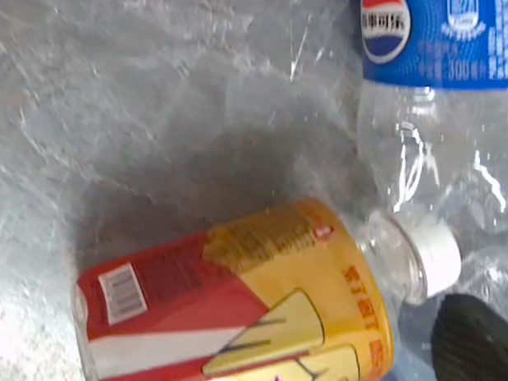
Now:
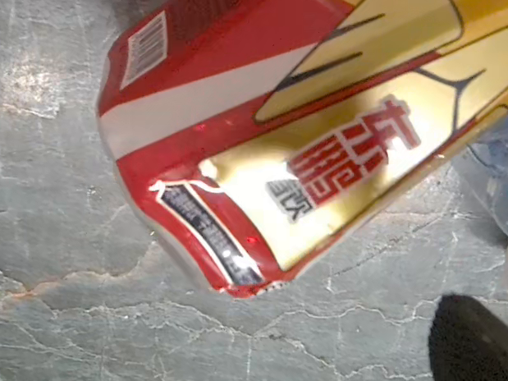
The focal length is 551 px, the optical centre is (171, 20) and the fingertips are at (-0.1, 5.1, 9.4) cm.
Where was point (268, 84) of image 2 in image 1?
[213, 348]
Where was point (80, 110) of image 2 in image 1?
[19, 319]
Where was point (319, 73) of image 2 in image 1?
[244, 348]
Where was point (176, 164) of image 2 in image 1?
out of view
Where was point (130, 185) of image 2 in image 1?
out of view
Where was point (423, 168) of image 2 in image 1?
out of view
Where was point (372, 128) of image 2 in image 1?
out of view
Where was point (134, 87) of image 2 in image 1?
[121, 325]
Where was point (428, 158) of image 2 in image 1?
out of view
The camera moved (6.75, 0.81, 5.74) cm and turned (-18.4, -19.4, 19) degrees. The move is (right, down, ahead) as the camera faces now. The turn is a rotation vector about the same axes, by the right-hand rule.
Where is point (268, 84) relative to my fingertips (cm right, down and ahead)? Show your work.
Same point in image 1: (213, 348)
Lens distortion: small
Corrected for the turn = (213, 348) rotated by (18.4, 19.4, -19) degrees = (472, 104)
Parallax in x = 472 − 268 = 204 px
Pixels from centre = 472 − 171 = 301 px
Depth = (focal length × move right − pixels from centre × move ahead) ÷ parallax = (551 × 6.75 − 301 × 5.74) ÷ 204 = (3719.25 − 1727.74) ÷ 204 = 1991.51 ÷ 204 = 9.8 cm
Right of the camera = (x − centre x) × depth ÷ focal length = (268 − 171) × 9.8 ÷ 551 = 1.7 cm
Down from the camera = (y − centre y) × depth ÷ focal length = (84 − 20) × 9.8 ÷ 551 = 1.1 cm
Offset = (right, down, depth) − fingertips = (1.7, 1.1, 9.8) − (-0.1, 5.1, 9.4) = (1.8, -4.0, 0.4) cm
Is that point where the fingertips would close? no
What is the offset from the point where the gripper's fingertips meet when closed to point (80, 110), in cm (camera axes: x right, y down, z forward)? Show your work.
Same point in image 1: (19, 319)
Lens distortion: small
Corrected for the turn = (19, 319) rotated by (18.4, 19.4, -19) degrees = (279, 117)
Parallax in x = 279 − 80 = 199 px
Pixels from centre = 279 − 171 = 108 px
Depth = (focal length × move right − pixels from centre × move ahead) ÷ parallax = (551 × 6.75 − 108 × 5.74) ÷ 199 = (3719.25 − 619.92) ÷ 199 = 3099.33 ÷ 199 = 15.6 cm
Right of the camera = (x − centre x) × depth ÷ focal length = (80 − 171) × 15.6 ÷ 551 = -2.6 cm
Down from the camera = (y − centre y) × depth ÷ focal length = (110 − 20) × 15.6 ÷ 551 = 2.5 cm
Offset = (right, down, depth) − fingertips = (-2.6, 2.5, 15.6) − (-0.1, 5.1, 9.4) = (-2.5, -2.6, 6.2) cm
Is that point where the fingertips would close? no
